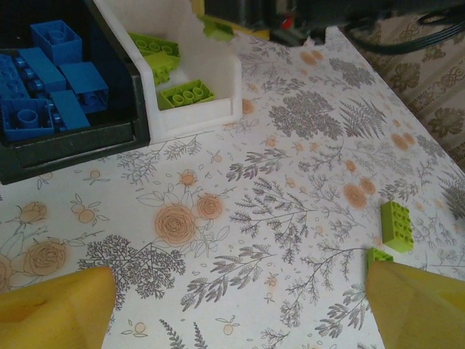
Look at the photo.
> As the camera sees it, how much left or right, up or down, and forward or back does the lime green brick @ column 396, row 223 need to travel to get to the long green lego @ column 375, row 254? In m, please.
Left by 0.043 m; down by 0.033 m; back by 0.030 m
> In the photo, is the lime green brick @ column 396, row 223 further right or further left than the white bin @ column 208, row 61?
Right
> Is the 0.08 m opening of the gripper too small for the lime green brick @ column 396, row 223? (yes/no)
No
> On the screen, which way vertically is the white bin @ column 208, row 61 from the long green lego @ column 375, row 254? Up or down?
Up
